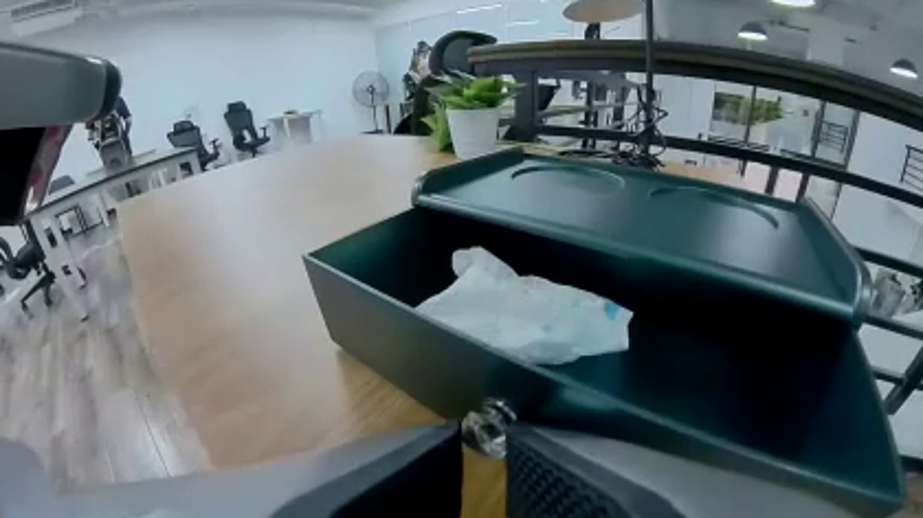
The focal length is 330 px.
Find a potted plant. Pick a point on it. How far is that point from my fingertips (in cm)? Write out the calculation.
Where the fingertips would meet: at (458, 415), depth ≈ 10.7 cm
Potted plant: at (471, 102), depth ≈ 59.1 cm
Ahead = object depth − fingertip depth = 59.1 − 10.7 = 48.4 cm
Right of the fingertips ≈ -0.7 cm
Down from the fingertips ≈ -35.1 cm
Straight-line distance = √(ahead² + right² + down²) = √(48.4² + (-0.7)² + (-35.1)²) = 59.8 cm
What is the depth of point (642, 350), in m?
0.16
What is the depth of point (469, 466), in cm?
12.8
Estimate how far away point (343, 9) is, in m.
5.41
